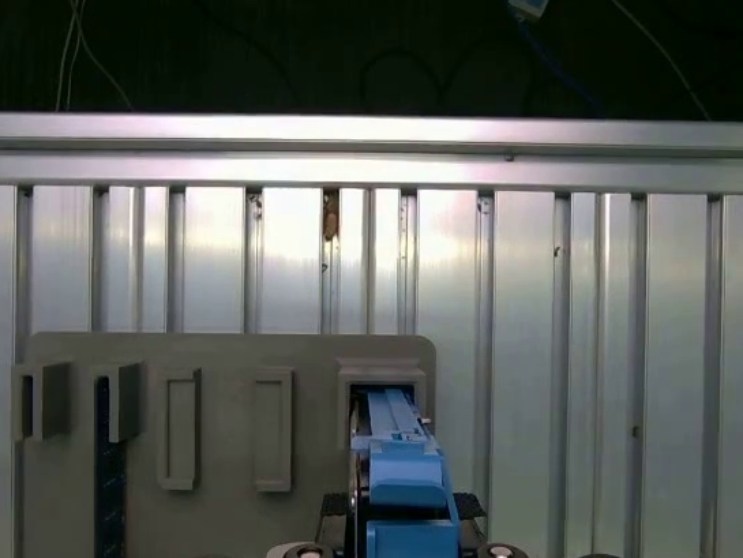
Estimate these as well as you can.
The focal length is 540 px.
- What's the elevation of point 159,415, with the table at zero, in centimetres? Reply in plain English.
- It's 1.8 centimetres up.
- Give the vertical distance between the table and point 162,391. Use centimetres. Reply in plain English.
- It's 1.9 centimetres up.
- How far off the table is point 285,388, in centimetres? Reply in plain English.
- Its height is 1.9 centimetres.
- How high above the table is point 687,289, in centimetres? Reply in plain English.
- It's 0.0 centimetres up.
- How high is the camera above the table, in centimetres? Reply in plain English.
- The camera is at 28.0 centimetres.
